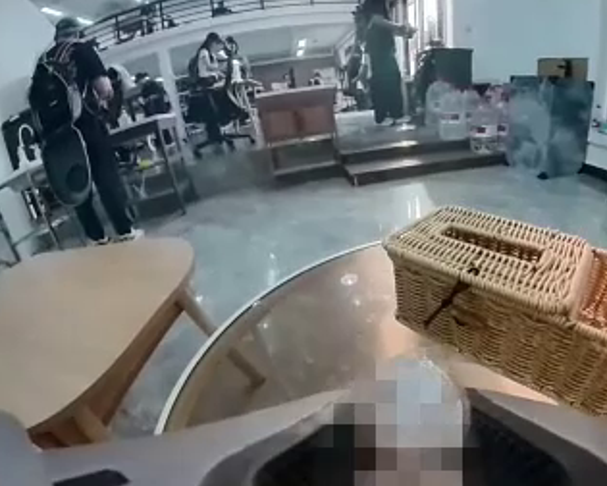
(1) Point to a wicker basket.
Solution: x=567, y=290
